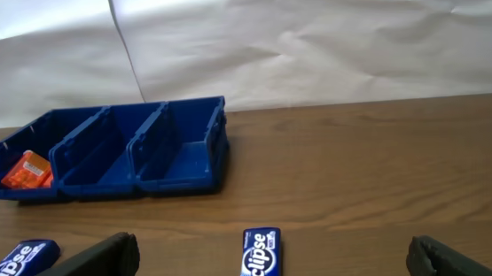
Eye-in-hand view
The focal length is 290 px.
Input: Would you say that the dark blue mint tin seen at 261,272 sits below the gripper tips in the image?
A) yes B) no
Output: A
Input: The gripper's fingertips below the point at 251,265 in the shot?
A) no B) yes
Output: A
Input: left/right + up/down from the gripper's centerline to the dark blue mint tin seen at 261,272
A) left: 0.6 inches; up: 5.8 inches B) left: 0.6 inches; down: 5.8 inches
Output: B
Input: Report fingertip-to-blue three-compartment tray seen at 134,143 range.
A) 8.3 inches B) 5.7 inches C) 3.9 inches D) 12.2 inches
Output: D
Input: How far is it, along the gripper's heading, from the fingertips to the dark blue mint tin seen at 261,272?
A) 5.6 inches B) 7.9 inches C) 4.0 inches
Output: C
